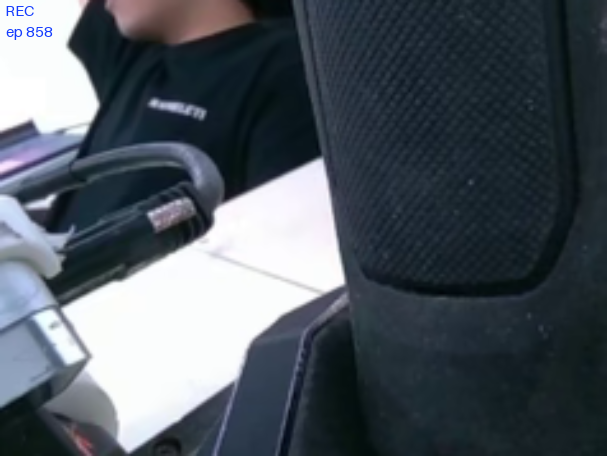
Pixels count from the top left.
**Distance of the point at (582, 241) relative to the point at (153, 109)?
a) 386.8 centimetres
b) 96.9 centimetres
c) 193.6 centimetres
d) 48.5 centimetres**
b

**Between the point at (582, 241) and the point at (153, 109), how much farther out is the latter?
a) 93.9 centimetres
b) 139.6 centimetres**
a

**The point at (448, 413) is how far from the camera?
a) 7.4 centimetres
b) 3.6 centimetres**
a

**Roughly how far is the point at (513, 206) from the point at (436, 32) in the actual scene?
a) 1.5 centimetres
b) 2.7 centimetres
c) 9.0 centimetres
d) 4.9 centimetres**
a

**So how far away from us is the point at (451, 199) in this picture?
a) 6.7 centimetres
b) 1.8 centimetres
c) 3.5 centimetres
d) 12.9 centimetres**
a

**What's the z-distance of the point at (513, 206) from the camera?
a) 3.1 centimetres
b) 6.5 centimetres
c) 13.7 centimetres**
b

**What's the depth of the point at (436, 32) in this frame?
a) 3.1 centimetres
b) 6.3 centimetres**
b

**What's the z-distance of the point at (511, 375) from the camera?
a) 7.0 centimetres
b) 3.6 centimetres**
a

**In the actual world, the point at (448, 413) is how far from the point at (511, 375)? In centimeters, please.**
0.7 centimetres

